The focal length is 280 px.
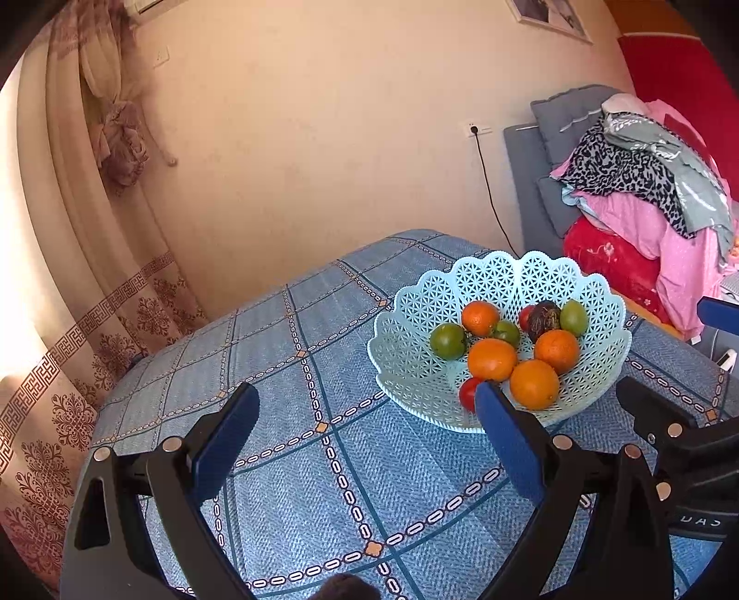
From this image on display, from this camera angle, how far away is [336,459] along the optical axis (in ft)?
0.709

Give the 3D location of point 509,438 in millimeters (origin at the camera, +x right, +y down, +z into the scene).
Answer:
(47, 44, 77)

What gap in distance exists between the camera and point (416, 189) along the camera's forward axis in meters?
1.225

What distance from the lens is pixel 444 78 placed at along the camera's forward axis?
3.349 ft

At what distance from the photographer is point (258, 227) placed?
1.103 metres

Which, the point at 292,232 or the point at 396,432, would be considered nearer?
the point at 396,432

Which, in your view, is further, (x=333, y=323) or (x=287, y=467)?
(x=333, y=323)

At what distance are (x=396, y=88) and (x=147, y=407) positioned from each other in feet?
4.641

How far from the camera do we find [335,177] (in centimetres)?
111.1

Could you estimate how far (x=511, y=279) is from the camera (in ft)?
0.919

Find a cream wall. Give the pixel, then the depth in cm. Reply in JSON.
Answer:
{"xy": [324, 139], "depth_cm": 103.1}

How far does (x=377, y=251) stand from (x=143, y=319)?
2.490 feet

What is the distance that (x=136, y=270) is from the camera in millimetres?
664

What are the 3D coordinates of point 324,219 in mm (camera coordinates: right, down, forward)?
(-182, -366, 1168)

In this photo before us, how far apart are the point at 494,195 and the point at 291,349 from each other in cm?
140.5

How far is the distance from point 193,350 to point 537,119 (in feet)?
5.593

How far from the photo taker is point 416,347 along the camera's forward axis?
0.870 feet

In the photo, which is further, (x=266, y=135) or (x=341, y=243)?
(x=341, y=243)
